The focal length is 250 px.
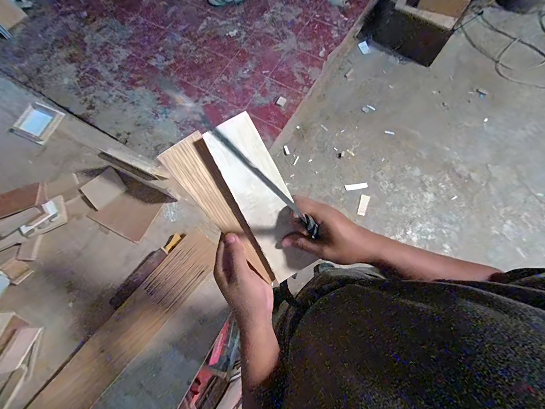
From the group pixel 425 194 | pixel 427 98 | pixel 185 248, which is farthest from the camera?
pixel 427 98

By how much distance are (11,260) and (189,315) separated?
60.4 cm

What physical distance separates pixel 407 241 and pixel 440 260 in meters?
1.253

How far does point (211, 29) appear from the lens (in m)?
1.844

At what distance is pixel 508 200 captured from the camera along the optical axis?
1.469m

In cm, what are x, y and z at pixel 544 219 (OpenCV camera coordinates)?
(157.5, 8.5, 142.8)

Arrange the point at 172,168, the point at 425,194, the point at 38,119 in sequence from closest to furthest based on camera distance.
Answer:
1. the point at 172,168
2. the point at 38,119
3. the point at 425,194

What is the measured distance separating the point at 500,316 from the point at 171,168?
0.437 metres

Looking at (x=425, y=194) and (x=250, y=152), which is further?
(x=425, y=194)

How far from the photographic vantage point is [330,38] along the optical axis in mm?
1723

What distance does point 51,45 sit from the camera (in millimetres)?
1909

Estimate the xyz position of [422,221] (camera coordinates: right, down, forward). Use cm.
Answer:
(89.0, 10.0, 145.9)

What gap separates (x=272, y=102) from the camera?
5.309 feet

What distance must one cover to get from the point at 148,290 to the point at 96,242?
0.848ft

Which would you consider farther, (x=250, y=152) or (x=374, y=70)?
(x=374, y=70)

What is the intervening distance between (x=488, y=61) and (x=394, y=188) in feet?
3.848

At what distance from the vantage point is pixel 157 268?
2.457 feet

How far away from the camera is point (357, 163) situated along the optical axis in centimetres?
159.8

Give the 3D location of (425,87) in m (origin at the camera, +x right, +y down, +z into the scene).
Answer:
(1.054, -0.804, 1.702)

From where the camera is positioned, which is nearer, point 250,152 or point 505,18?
point 250,152

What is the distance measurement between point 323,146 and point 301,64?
585 millimetres

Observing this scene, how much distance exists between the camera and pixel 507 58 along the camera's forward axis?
172.7 centimetres

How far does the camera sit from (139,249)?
2.550ft
